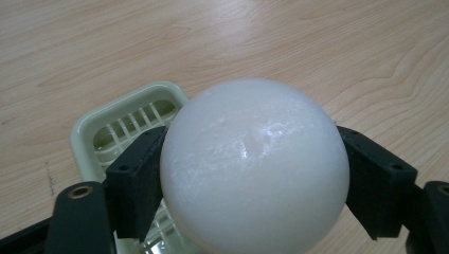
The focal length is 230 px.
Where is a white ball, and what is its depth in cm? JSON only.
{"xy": [254, 165], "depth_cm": 6.6}
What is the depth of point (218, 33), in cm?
24.7
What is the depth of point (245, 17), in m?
0.26
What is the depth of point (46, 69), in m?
0.22
